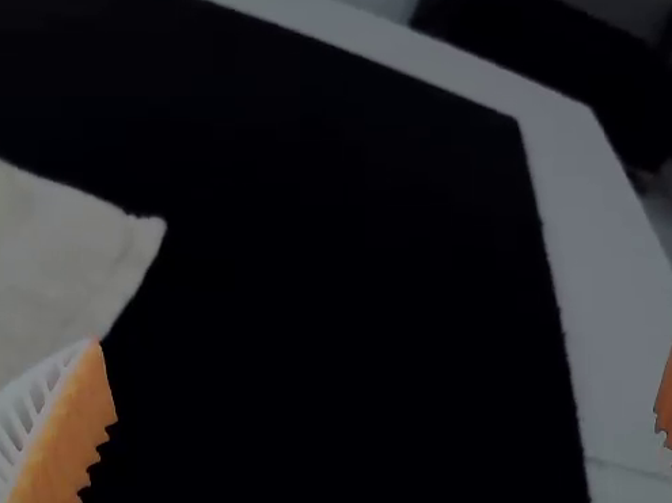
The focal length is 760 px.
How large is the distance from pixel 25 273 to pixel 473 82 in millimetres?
778

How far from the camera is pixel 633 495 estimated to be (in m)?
0.424

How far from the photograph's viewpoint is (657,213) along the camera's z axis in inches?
136.21

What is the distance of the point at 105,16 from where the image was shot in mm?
697

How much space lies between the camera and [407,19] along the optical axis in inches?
133.05

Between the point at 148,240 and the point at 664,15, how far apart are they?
383.9 centimetres

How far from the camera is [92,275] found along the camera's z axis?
391 mm

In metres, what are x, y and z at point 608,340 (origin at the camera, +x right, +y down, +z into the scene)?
(0.220, 0.073, 0.572)

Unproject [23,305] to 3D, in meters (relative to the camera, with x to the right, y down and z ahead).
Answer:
(-0.160, 0.028, 0.350)

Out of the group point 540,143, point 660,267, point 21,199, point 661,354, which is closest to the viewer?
point 21,199

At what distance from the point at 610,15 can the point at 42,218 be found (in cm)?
377.5

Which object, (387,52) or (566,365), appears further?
(387,52)

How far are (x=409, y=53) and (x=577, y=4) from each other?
3.007m

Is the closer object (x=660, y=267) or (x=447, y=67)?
(x=660, y=267)

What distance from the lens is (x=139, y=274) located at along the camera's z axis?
40.5 cm

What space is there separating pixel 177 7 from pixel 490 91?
45.6cm

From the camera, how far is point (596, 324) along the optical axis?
1.922 ft

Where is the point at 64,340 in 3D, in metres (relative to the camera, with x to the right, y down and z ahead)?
(-0.134, 0.044, 0.343)

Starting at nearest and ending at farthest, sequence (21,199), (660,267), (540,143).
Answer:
(21,199) < (660,267) < (540,143)

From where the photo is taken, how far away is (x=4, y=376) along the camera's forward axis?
308mm

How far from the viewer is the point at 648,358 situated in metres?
0.573

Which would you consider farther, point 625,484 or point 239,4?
point 239,4

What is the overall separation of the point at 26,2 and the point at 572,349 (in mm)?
608
